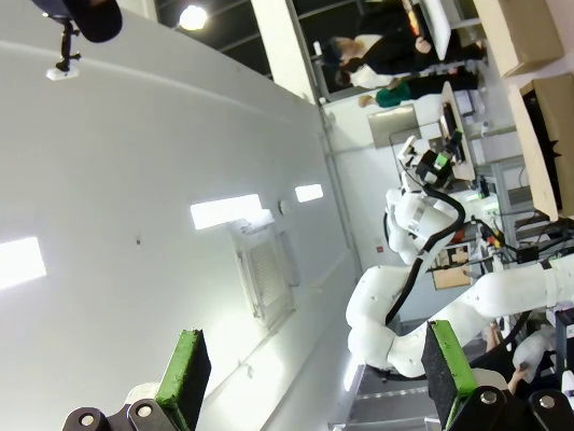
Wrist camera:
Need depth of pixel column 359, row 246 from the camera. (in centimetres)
552.4
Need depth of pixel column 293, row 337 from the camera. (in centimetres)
319.8
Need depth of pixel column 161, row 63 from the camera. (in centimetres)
258.6
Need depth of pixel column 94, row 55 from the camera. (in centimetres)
198.6
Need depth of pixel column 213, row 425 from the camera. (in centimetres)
206.2
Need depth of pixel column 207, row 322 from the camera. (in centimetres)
234.1
